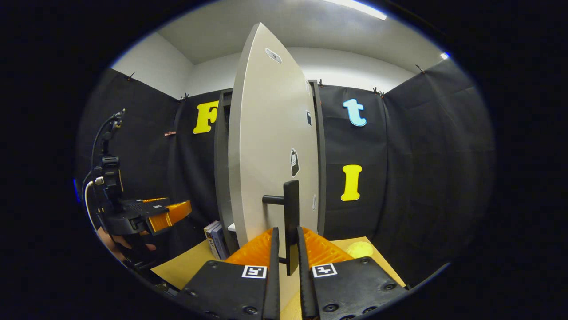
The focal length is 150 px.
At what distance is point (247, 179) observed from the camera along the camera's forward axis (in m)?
0.10

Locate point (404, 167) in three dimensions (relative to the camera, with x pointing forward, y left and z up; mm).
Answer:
(502, -572, -24)

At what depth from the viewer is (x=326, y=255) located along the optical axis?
72mm

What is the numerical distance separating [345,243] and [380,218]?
308mm

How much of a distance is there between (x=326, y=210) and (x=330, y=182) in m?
0.16

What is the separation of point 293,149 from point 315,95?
183mm

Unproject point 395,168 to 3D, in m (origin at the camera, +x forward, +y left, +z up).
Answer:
(0.572, -0.568, -0.028)

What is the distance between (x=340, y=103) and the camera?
0.68 metres

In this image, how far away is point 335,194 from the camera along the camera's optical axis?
0.67 metres

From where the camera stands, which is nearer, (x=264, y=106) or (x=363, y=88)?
(x=264, y=106)

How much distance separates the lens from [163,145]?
59.3cm

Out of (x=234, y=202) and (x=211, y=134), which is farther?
(x=211, y=134)

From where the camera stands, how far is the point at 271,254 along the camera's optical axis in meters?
0.08

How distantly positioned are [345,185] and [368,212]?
237 millimetres

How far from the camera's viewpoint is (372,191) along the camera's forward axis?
646mm

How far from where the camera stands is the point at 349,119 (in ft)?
2.22

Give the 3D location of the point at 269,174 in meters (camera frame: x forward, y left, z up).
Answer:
(0.128, 0.014, -0.011)

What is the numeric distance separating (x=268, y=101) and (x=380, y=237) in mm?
886

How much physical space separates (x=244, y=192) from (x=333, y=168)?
635 millimetres

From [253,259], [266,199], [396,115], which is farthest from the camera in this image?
[396,115]

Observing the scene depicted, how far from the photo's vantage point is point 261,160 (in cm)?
11.8

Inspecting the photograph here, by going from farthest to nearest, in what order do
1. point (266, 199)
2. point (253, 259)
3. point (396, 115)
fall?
1. point (396, 115)
2. point (266, 199)
3. point (253, 259)
